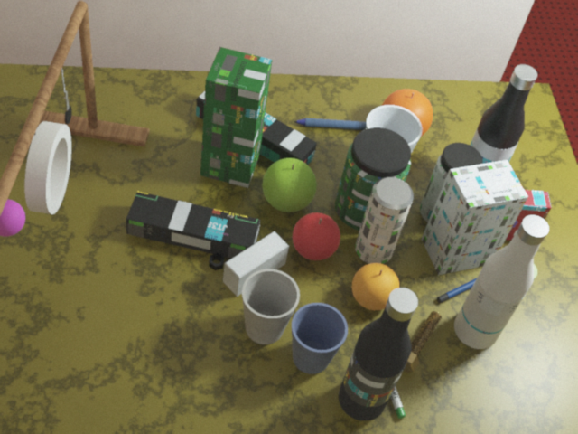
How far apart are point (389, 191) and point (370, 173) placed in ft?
0.14

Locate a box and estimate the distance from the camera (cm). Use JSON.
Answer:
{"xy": [472, 215], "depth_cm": 109.1}

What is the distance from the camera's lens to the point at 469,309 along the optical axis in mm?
1092

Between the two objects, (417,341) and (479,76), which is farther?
(479,76)

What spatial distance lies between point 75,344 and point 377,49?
2.769 ft

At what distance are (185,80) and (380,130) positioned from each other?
1.195 feet

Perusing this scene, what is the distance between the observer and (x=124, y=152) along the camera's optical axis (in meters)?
1.26

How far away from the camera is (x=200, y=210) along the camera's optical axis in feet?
3.84

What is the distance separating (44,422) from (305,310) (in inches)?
13.08

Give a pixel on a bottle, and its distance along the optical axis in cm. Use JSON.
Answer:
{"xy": [378, 359], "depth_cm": 93.7}

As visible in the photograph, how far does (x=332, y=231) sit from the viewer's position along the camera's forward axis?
1151mm

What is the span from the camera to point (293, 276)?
1.17 meters

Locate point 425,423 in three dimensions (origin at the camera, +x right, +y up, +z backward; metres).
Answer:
(0.168, -0.253, -1.058)

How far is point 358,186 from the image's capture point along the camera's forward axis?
1151 millimetres

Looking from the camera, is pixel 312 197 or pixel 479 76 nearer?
pixel 312 197

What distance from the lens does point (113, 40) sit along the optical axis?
61.35 inches

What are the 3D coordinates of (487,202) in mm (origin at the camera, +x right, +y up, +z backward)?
(248, 19, -1081)

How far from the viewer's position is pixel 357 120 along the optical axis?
4.448 ft

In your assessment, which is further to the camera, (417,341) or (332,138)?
(332,138)
